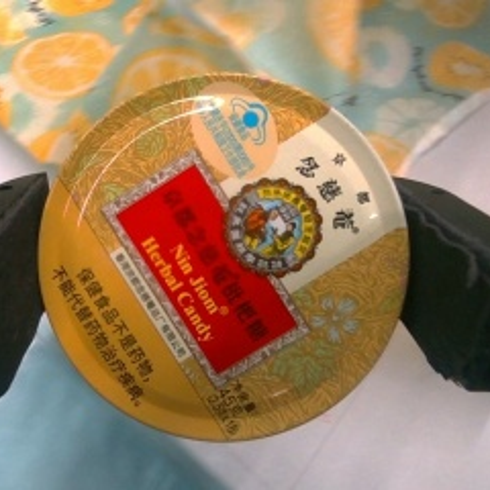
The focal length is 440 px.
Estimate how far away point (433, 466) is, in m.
0.211
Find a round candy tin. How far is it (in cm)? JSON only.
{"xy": [223, 250], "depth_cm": 7.6}
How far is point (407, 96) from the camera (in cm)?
26.6
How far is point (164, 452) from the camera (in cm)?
19.7
